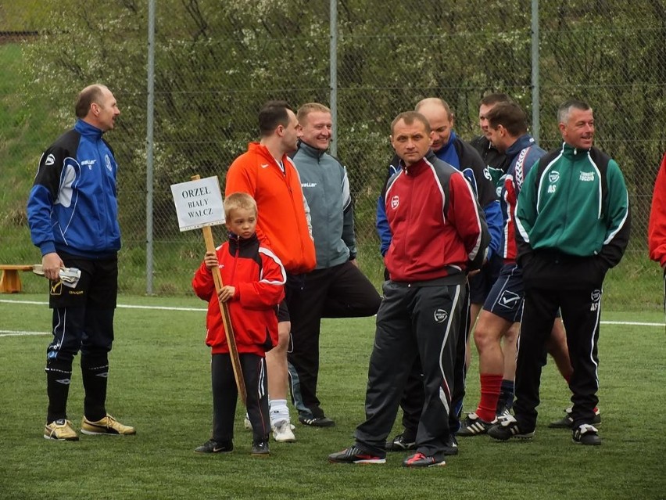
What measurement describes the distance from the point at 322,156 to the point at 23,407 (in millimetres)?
2574

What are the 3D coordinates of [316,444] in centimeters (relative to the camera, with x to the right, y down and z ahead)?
(-9, 109, 1454)

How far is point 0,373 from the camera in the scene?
20.2 m

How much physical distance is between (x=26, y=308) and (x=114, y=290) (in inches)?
619

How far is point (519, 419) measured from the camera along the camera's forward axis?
581 inches

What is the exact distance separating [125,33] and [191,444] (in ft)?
66.0

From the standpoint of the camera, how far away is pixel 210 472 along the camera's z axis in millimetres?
12742

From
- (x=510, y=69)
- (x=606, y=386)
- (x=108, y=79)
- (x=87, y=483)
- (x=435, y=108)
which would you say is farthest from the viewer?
(x=108, y=79)

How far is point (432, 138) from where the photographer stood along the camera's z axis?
1440 cm

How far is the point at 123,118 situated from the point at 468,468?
20.5m

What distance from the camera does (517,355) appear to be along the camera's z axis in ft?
50.6

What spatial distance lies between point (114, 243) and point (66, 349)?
27.5 inches

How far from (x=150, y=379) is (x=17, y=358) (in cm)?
259

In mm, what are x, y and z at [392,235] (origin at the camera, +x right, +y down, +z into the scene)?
(320, -81, 14109)

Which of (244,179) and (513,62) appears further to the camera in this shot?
(513,62)

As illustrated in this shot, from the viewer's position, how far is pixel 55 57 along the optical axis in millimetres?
36500

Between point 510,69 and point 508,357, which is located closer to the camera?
point 508,357

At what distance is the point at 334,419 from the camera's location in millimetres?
16391

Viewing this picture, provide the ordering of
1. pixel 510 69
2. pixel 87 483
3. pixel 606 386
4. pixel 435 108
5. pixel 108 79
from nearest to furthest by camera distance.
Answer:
pixel 87 483
pixel 435 108
pixel 606 386
pixel 510 69
pixel 108 79

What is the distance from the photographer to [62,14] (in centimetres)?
3744

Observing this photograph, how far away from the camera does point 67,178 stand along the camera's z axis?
14539 mm

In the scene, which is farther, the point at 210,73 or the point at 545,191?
the point at 210,73

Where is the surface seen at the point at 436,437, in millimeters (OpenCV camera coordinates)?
(525, 948, 13187)
